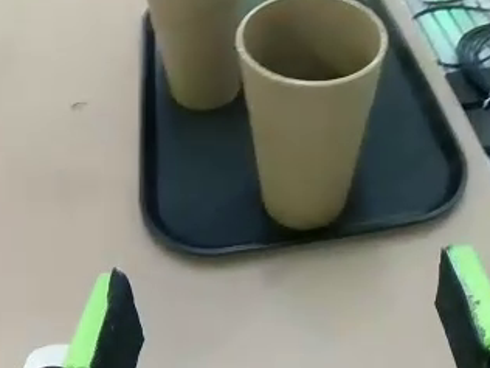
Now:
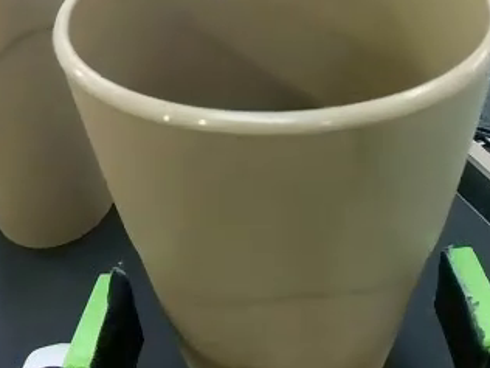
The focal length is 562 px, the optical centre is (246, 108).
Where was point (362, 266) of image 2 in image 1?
[314, 130]
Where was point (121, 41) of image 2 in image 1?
[256, 36]
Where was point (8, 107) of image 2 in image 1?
[196, 38]
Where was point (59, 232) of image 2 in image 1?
[206, 102]
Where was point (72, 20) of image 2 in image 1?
[240, 33]
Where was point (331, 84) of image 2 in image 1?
[339, 63]
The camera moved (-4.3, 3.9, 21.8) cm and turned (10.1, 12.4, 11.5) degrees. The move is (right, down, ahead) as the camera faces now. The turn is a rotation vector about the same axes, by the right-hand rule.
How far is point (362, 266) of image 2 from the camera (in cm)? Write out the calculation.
In image 1: (314, 130)
Lens distortion: too large to triangulate
Depth by eye ~ 9.7 cm
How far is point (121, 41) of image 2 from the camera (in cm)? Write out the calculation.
In image 1: (256, 36)
Lens distortion: small
With the camera's turn undone = (256, 36) rotated by (-10.1, -12.4, -11.5) degrees = (129, 147)
Disparity in y = 147 - 41 = 106 px
Pixels from centre = 147 - 108 = 39 px
Depth = (focal length * move down - pixels from centre * move ahead) / disparity = (562 * 3.9 - 39 * 21.8) / 106 = (2191.8 - 850.2) / 106 = 1341.6 / 106 = 12.7 cm
